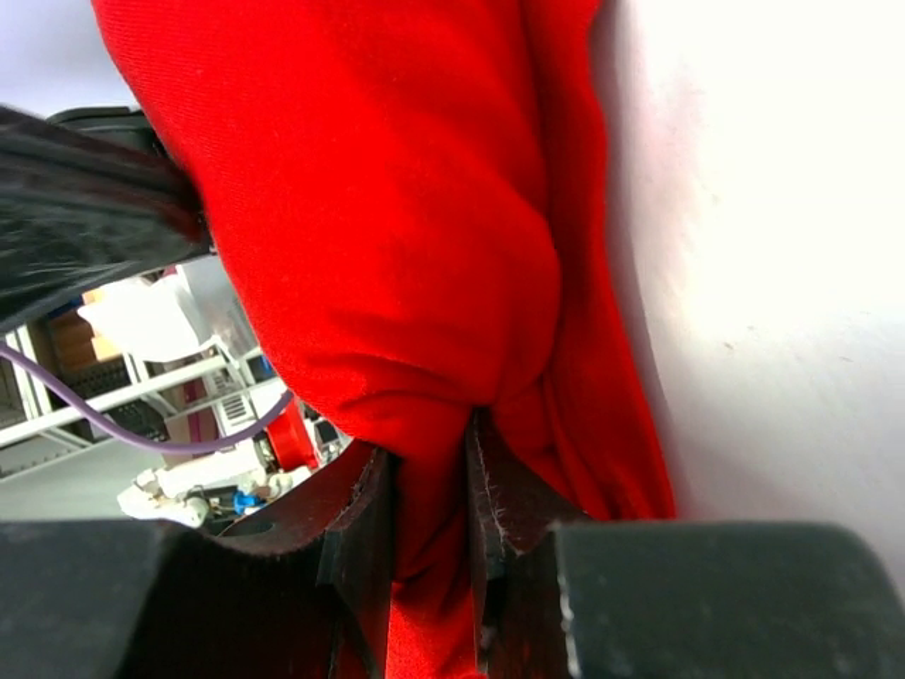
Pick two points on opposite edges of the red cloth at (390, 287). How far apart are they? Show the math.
True size ≈ 7.6 cm
Edges: (264, 345), (603, 192)
Apparent size = sqrt((603 - 264)^2 + (345 - 192)^2) = 372 px
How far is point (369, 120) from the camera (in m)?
0.096
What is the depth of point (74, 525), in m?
0.034
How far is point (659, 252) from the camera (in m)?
0.104
